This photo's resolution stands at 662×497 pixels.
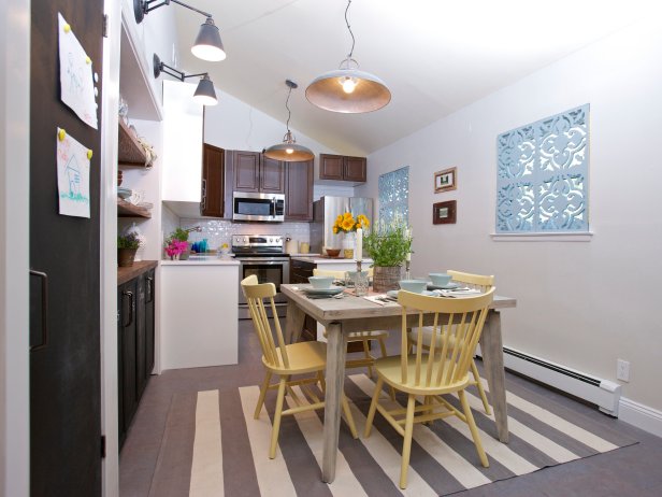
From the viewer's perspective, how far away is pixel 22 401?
67cm

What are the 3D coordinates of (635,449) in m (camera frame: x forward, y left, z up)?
(1.80, -1.59, -1.05)

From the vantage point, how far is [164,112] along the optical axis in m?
2.86

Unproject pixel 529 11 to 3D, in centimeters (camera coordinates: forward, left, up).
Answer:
(222, -128, 153)

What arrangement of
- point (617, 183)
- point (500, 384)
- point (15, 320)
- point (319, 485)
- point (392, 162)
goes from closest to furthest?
point (15, 320)
point (319, 485)
point (500, 384)
point (617, 183)
point (392, 162)

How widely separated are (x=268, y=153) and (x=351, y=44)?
1.32 m

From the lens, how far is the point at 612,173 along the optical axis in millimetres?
2201

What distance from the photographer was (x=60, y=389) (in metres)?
0.88

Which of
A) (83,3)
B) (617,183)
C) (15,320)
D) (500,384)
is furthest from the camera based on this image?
(617,183)

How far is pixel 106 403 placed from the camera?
123 centimetres

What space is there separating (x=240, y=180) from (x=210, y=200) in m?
0.63

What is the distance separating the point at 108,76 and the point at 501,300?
1943mm

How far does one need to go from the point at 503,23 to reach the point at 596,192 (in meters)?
1.31

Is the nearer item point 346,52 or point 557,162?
point 557,162

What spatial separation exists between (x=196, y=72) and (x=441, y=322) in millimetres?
5057

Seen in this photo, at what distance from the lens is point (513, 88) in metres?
2.88

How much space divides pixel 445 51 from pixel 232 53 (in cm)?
246

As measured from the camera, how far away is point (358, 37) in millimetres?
2955

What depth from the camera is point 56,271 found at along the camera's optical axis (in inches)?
33.6

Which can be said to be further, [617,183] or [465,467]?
[617,183]

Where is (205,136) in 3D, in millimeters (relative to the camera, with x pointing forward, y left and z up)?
(5172, 1882, 1688)

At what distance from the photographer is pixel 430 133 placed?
3896 millimetres

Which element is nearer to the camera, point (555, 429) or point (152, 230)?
point (555, 429)
